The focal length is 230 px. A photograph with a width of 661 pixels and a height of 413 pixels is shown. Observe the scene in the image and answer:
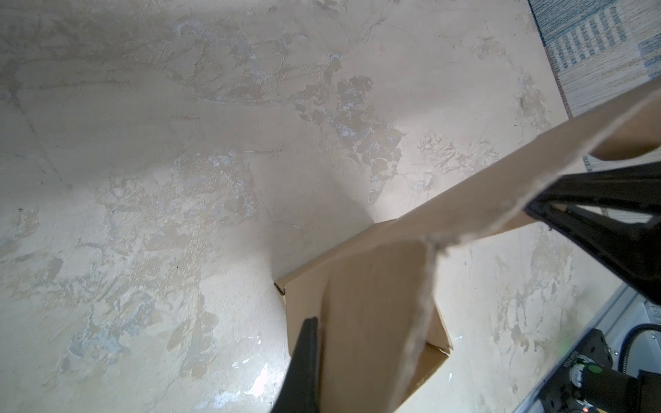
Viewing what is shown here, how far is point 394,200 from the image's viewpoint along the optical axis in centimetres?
32.9

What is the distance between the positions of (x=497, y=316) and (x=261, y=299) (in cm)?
37.5

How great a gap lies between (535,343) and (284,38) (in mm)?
597

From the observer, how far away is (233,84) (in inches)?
10.76

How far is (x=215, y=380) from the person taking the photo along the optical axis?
9.21 inches

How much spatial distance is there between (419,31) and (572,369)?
59.5cm

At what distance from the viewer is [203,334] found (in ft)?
0.772

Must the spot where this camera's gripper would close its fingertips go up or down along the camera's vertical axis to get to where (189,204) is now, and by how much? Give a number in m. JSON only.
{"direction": "up", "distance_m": 0.046}

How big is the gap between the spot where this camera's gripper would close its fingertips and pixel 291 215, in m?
0.189

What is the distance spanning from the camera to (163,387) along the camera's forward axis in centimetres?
22.0

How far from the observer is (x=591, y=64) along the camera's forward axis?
48.5 centimetres

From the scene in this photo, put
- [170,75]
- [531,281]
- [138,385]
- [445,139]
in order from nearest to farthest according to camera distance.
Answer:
[138,385] < [170,75] < [445,139] < [531,281]

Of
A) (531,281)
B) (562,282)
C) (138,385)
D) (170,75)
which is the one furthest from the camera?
(562,282)

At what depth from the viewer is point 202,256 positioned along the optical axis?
243 millimetres

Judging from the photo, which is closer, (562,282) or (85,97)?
(85,97)

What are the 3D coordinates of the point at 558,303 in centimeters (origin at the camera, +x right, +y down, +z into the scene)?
(44.1, 17.7, 42.2)

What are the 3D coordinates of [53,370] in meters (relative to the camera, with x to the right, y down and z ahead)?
(-0.224, 0.137, 0.197)

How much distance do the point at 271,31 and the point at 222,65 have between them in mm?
81

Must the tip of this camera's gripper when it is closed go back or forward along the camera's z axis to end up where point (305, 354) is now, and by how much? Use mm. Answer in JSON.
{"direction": "back", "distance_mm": 22}

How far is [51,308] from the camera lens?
0.201 meters

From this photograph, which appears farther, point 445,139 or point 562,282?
point 562,282

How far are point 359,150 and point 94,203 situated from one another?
295 millimetres

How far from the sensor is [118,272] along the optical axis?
218 millimetres

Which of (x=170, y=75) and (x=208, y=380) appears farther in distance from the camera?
(x=170, y=75)

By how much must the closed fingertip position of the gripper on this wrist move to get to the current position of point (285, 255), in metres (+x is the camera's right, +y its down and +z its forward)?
(-0.036, 0.010, 0.176)

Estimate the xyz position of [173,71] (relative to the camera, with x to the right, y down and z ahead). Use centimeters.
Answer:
(-15.7, -13.1, 25.4)

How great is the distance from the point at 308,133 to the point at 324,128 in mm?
24
